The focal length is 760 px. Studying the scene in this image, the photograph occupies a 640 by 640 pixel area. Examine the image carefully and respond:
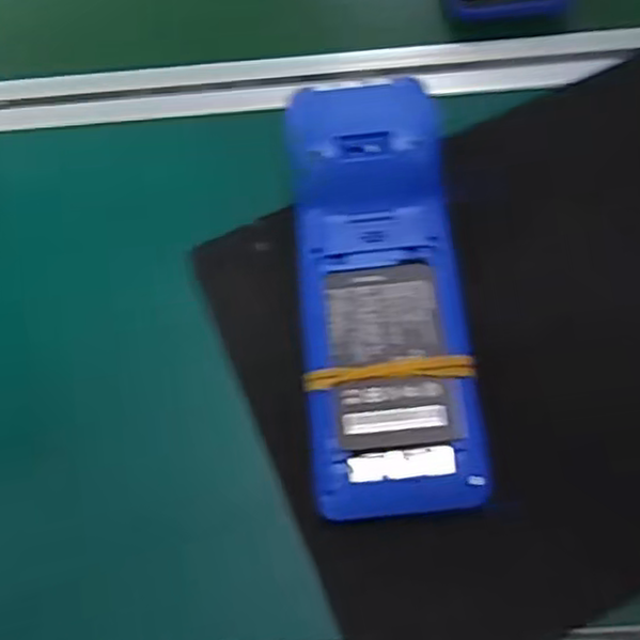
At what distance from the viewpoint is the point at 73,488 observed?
48.7 centimetres

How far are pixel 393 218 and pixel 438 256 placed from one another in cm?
3.1

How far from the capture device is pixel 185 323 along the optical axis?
0.510 metres

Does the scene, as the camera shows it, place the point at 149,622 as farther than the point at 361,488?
Yes

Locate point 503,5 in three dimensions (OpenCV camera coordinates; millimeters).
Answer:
(123, -210, 476)

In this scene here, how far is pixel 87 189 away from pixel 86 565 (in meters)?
0.227

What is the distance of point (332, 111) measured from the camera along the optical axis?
1.296ft

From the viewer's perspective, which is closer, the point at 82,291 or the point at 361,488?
the point at 361,488

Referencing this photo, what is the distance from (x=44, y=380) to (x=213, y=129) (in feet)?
0.626

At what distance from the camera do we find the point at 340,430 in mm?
374

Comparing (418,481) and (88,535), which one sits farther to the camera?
(88,535)

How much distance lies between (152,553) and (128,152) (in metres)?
0.250

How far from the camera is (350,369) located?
378 millimetres

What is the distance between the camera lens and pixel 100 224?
1.628 ft

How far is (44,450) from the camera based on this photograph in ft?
1.593

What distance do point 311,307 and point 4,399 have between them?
21.0 centimetres

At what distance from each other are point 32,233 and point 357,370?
0.790 ft

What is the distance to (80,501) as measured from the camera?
48.8cm

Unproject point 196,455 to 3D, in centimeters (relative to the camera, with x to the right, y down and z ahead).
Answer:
(-7.8, 8.2, 50.4)

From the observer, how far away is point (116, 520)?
490 mm

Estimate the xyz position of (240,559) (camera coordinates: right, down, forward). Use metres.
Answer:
(-0.047, 0.141, 0.492)
